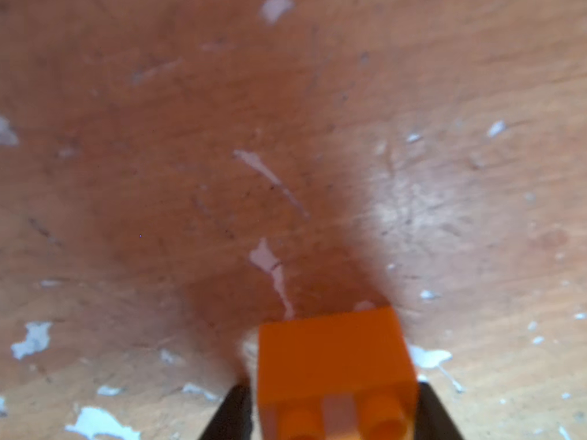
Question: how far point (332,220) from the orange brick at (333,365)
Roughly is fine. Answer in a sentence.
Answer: They're about 3 cm apart.

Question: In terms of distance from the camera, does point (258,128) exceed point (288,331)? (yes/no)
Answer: no

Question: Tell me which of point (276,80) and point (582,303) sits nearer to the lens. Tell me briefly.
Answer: Point (276,80).

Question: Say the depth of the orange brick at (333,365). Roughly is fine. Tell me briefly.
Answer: Close to 8 cm.

